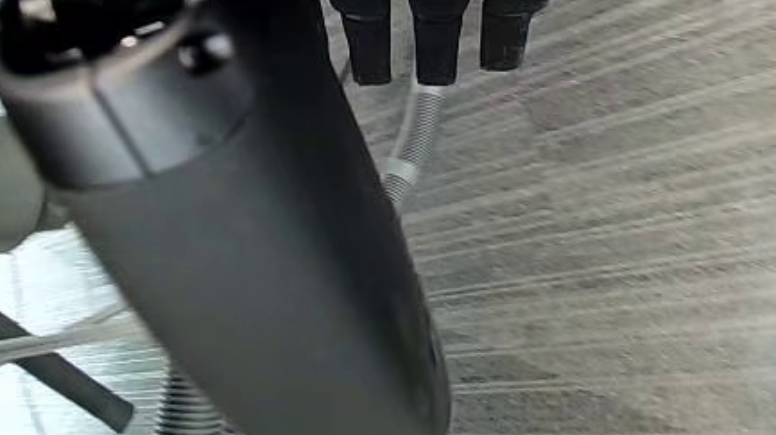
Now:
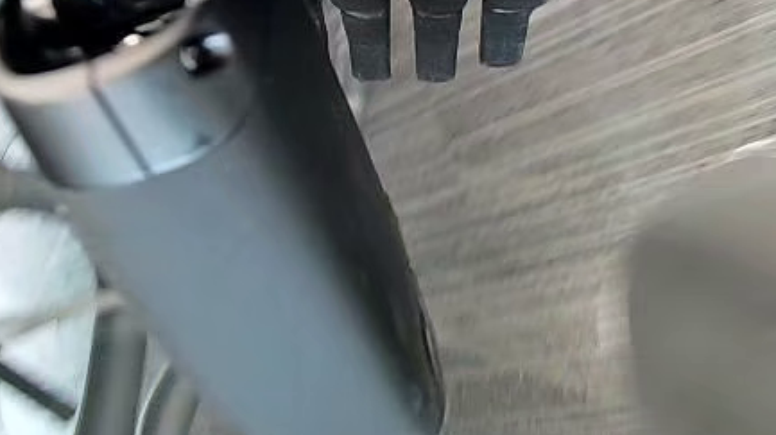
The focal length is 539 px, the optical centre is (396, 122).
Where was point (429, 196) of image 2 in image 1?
[504, 193]
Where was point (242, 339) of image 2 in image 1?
moved
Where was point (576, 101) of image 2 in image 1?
[693, 103]
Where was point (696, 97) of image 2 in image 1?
out of view
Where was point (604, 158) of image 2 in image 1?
[722, 171]
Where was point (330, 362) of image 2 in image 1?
moved
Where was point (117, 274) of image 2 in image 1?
on the gripper
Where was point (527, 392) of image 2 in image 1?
[603, 414]
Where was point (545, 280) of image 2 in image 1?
[636, 297]
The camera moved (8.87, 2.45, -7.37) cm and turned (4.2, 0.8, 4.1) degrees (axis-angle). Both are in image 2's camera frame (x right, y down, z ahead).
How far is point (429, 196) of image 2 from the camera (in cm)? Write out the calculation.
Same point in image 1: (504, 193)
Lens distortion: small
Corrected for the turn = (504, 193) rotated by (-4.2, -0.8, -4.1) degrees = (504, 226)
Disparity in x = 504 - 429 = 75 px
Pixels from centre = 504 - 396 = 108 px
Depth = (focal length * move right - pixels from centre * move ahead) / disparity = (539 * 8.87 - 108 * (-7.37)) / 75 = (4780.93 - (-795.96)) / 75 = 5576.89 / 75 = 74.4 cm
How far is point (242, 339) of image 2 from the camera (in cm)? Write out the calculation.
Same point in image 1: it moved, so can't triangulate
Depth ~ 7.0 cm
